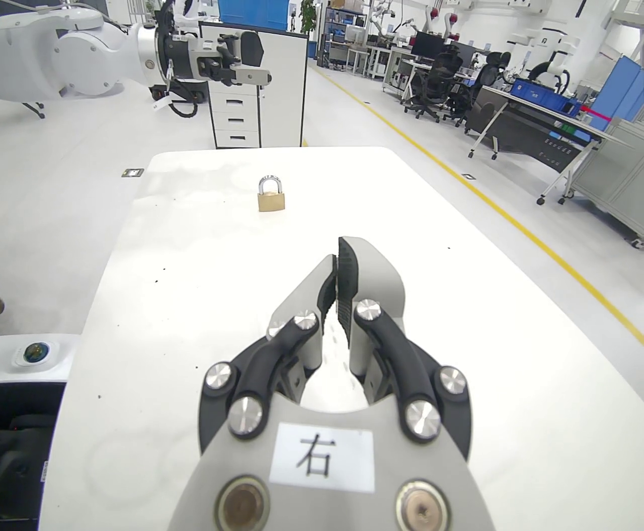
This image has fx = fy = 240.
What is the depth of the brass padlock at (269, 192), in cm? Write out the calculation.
True size ≈ 4.0 cm
Edges: (257, 194), (282, 192)
Apparent size = √((282 − 257)² + (194 − 192)²) = 25 px
Distance = focal length × true size ÷ apparent size = 240 × 4.0 ÷ 25 = 38.4 cm
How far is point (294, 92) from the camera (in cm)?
171.7
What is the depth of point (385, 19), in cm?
442.9
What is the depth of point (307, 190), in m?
0.474
